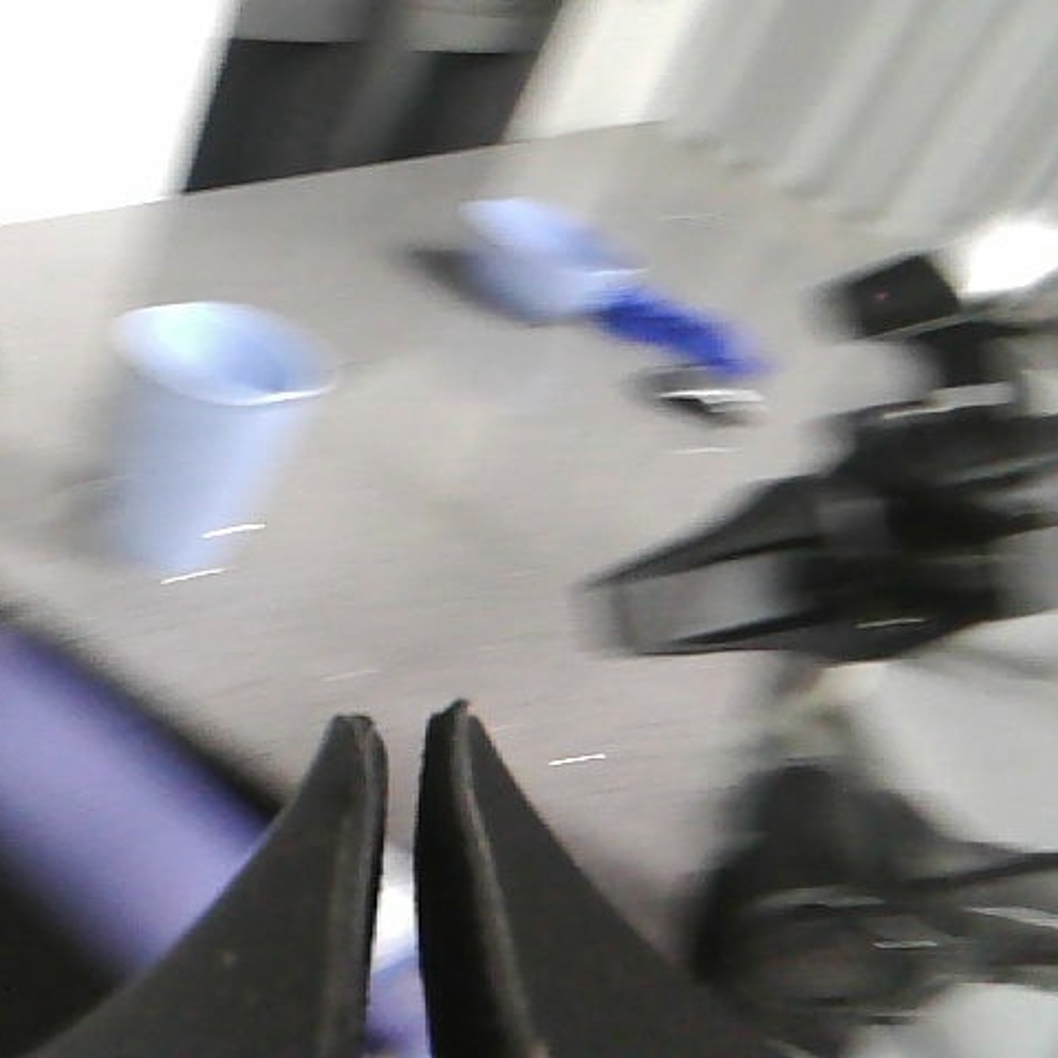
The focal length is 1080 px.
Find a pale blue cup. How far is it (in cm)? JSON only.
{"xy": [199, 422], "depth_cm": 46.4}
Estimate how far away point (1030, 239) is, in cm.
31.7
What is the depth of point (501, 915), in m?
0.076
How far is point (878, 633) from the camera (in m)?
0.313
